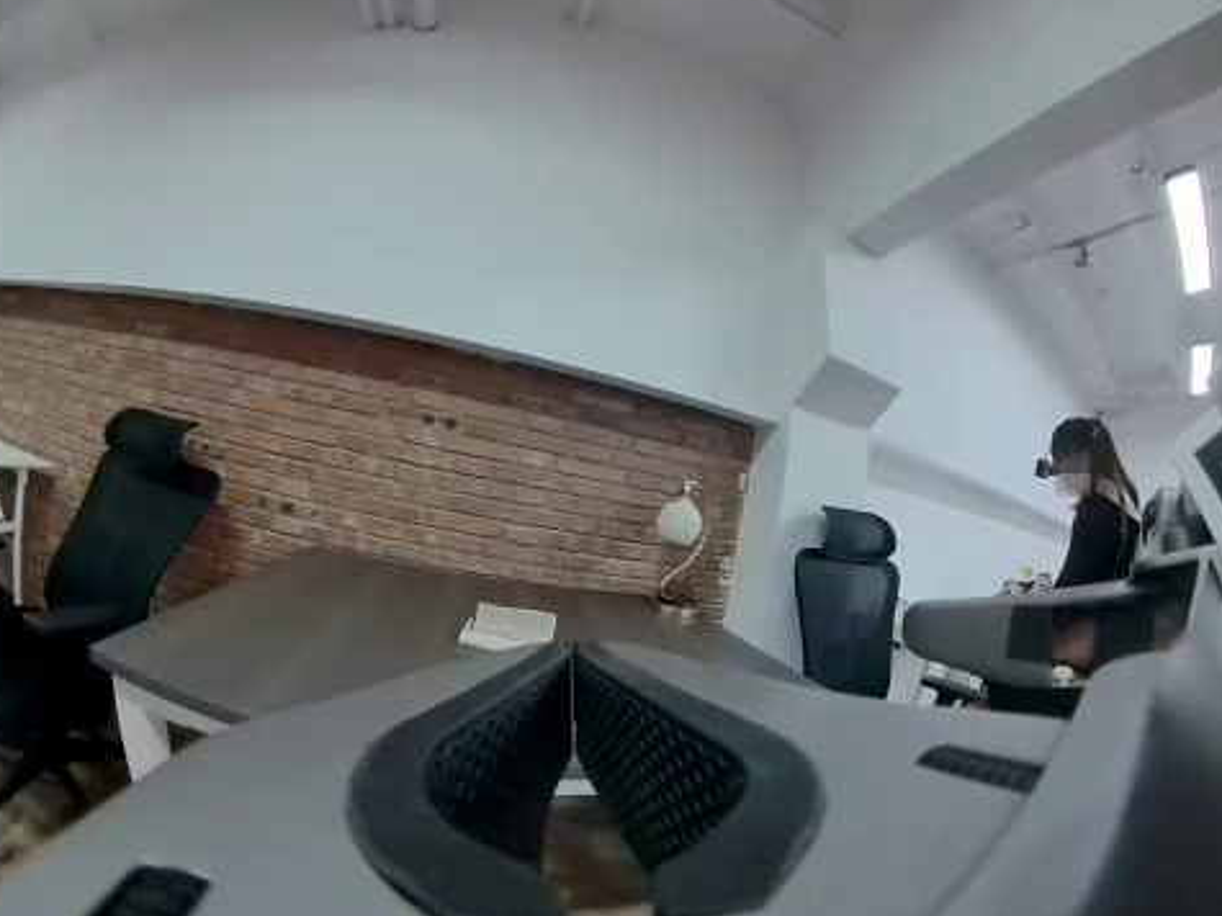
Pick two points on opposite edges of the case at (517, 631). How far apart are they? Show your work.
Actual size ~ 17.3 cm
Endpoints: (466, 624), (553, 636)
Apparent size = sqrt((553 - 466)**2 + (636 - 624)**2) = 88 px
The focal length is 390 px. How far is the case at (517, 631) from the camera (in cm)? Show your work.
Distance from the camera = focal length * actual size / apparent size = 390 * 17.3 / 88 = 76.7 cm
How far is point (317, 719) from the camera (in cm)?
6.1
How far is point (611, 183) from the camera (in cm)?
117.8
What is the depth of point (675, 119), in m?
1.269
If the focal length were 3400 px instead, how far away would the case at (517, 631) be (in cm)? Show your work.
Distance from the camera = focal length * actual size / apparent size = 3400 * 17.3 / 88 = 668.4 cm
